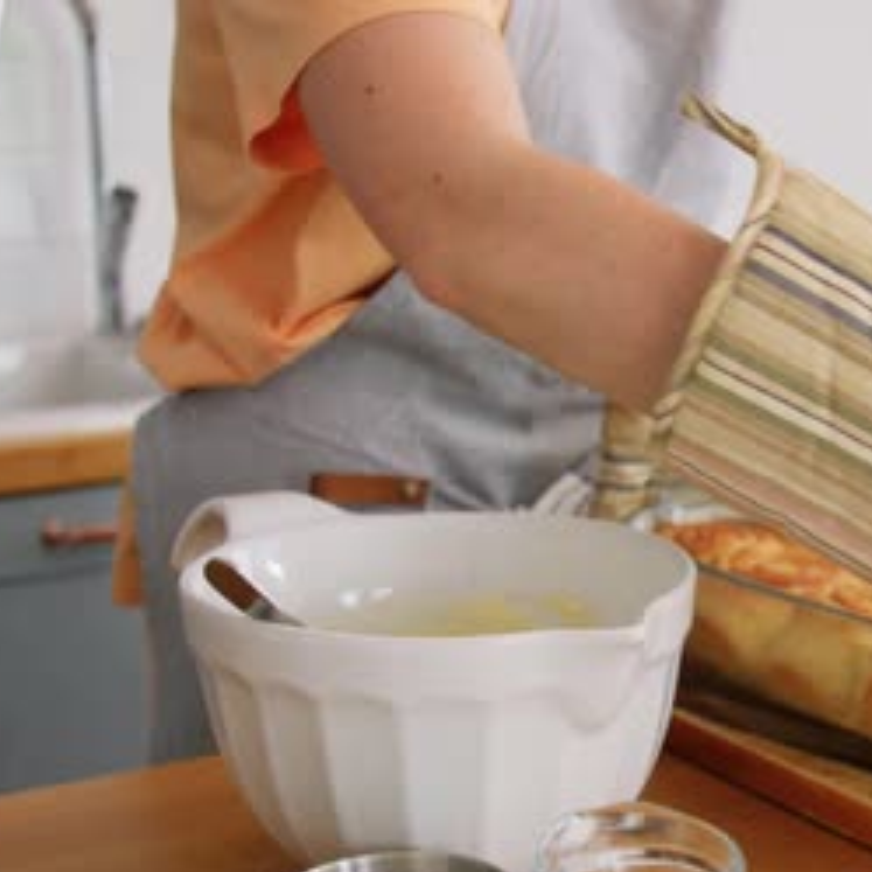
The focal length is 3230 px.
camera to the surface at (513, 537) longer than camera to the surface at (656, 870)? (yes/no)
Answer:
yes
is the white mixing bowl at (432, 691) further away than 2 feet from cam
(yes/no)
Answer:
yes
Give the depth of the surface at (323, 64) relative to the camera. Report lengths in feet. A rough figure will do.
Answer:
4 feet
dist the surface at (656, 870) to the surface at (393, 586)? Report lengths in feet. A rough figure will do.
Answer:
1 foot
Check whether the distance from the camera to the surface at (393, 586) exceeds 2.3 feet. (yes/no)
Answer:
yes
